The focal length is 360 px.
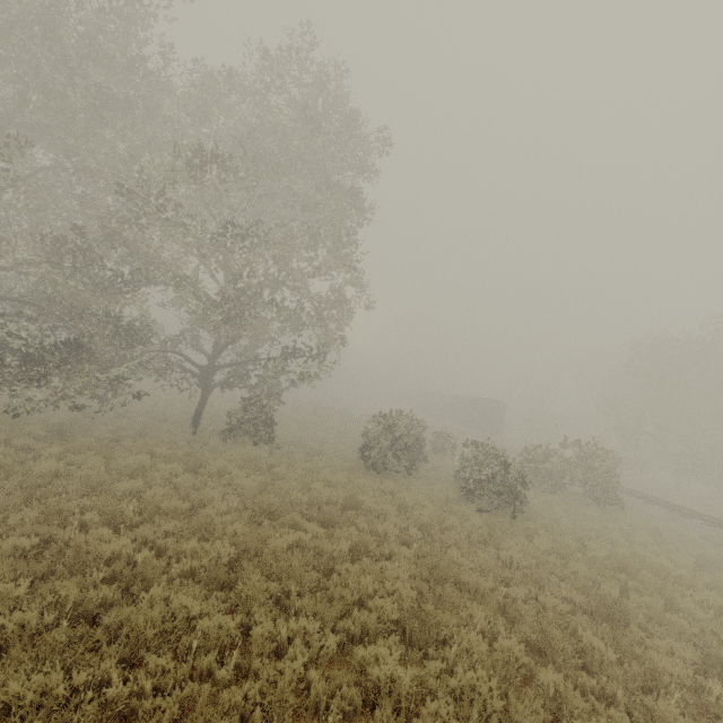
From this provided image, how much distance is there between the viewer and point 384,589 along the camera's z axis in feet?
21.9

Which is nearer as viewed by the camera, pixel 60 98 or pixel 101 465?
pixel 101 465

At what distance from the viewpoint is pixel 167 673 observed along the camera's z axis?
15.0 ft

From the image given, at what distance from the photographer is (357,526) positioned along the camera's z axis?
33.9ft

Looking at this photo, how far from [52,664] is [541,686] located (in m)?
6.06

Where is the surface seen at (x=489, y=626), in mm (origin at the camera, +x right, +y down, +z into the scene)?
(2282, 4715, 6434)

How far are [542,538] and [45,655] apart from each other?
1161 centimetres

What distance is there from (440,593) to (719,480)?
1317 inches

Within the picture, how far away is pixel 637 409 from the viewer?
3400 centimetres

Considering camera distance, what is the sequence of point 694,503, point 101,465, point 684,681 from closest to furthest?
point 684,681, point 101,465, point 694,503

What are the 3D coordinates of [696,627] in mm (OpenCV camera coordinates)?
(7246, 5755, 7820)

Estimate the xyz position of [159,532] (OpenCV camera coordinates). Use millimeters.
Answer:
(-4120, 3497, 7387)

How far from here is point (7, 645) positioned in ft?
14.2

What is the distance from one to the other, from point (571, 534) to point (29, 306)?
22526 millimetres

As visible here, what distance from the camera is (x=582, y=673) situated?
18.1 feet

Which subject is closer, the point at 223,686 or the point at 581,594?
the point at 223,686

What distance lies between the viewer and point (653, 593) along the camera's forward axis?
8969 mm

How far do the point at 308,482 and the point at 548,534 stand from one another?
845 cm

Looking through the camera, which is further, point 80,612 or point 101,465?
point 101,465

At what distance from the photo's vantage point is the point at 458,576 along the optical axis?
8.23m

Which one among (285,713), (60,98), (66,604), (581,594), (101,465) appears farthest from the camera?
(60,98)
